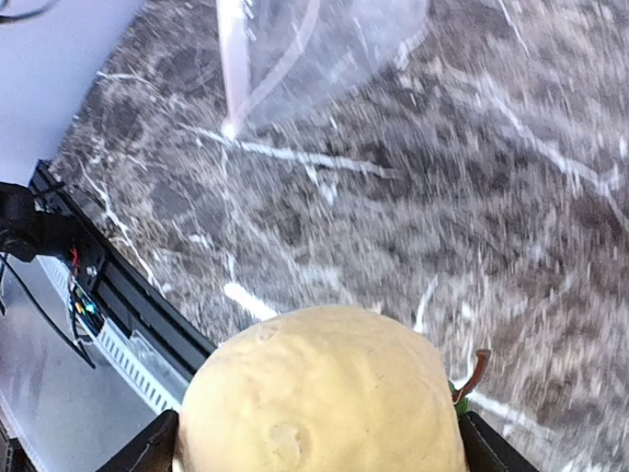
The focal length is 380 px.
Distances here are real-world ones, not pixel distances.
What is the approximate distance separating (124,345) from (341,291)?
11.31 inches

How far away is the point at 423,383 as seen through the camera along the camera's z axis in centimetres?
7.0

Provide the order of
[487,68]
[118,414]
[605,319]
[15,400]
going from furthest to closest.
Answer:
[15,400] → [118,414] → [487,68] → [605,319]

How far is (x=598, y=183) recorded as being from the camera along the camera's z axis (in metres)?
0.267

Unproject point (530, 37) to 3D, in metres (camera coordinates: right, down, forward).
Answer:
(0.219, -0.203, 0.301)

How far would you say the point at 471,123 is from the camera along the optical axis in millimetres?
314

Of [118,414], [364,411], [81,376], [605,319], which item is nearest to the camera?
[364,411]

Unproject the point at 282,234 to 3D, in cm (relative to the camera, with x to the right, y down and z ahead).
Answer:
(-3.1, -0.1, 36.2)

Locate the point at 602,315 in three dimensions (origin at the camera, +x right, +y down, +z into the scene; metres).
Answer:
(0.247, 0.067, 0.252)

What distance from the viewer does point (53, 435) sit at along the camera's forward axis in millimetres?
460

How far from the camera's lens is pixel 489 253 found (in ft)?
0.970

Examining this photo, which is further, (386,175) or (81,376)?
(81,376)

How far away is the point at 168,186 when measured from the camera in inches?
16.67

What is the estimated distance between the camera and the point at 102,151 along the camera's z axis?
0.483 metres

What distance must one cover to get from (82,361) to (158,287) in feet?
0.629

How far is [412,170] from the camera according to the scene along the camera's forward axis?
1.077 ft

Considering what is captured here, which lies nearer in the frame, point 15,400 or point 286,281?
point 286,281

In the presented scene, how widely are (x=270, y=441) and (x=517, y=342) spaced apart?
284 millimetres

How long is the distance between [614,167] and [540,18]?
17.4cm

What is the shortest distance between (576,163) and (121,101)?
1.905 feet

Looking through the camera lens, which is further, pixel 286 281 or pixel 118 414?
pixel 118 414

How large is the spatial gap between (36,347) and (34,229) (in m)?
0.251

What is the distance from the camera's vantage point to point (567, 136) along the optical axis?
281 millimetres
